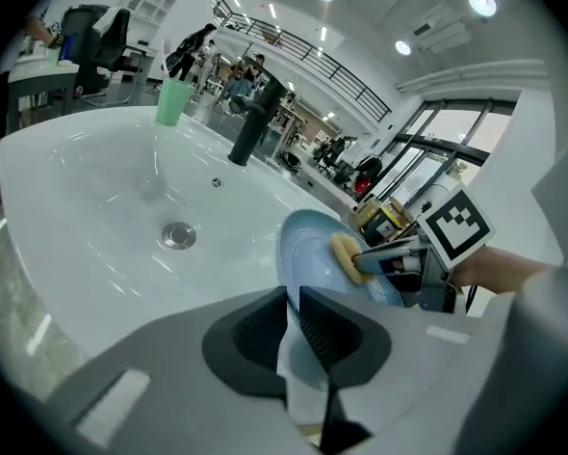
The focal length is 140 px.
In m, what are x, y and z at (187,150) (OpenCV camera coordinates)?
(-0.182, -0.140, 0.225)

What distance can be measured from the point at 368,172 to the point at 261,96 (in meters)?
3.967

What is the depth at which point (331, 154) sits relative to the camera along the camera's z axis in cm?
352.9

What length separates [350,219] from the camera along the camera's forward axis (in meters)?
2.365

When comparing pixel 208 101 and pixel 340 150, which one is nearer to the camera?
pixel 208 101

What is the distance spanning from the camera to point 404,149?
277.6 centimetres

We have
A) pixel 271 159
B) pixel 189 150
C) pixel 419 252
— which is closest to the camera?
pixel 419 252

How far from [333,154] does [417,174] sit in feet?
7.006

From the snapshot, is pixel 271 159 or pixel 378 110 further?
pixel 378 110

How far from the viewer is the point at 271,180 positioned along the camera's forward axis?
315 mm

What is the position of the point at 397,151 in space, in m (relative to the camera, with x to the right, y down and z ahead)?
(3.086, -2.045, 3.045)

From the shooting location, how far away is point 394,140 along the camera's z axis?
3.262 m

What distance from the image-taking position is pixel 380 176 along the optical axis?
3269mm

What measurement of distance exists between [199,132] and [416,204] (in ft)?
11.002

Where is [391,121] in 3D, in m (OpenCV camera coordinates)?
(3.345, -3.282, 3.235)

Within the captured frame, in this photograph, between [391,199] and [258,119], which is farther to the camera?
[391,199]

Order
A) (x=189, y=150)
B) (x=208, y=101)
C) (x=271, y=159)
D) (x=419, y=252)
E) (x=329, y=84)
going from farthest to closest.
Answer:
(x=329, y=84), (x=208, y=101), (x=271, y=159), (x=189, y=150), (x=419, y=252)

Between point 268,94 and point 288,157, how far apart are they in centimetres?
230.7

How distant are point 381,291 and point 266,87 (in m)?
0.408

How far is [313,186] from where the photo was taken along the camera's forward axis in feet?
7.609

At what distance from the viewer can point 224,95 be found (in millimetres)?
2353

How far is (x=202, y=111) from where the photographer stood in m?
1.957

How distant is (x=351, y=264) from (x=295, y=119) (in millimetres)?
1959
